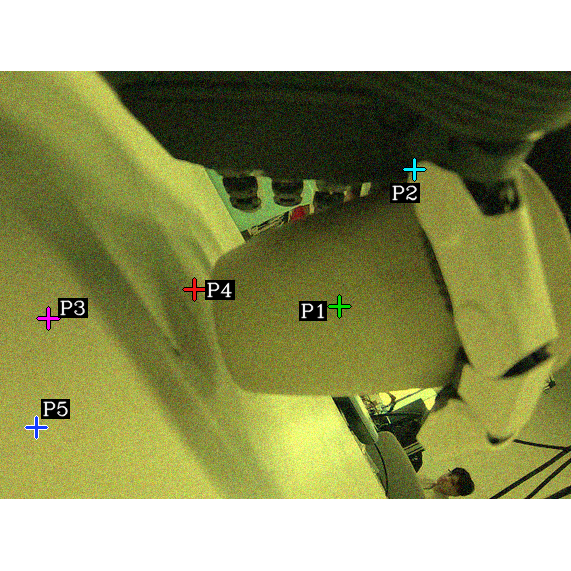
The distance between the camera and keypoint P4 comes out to 18.5 cm.
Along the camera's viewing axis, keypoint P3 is 8.3 cm out.
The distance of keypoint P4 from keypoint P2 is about 12.8 cm.
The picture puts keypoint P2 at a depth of 7.8 cm.
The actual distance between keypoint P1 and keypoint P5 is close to 7.0 cm.
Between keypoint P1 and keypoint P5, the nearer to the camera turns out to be keypoint P5.
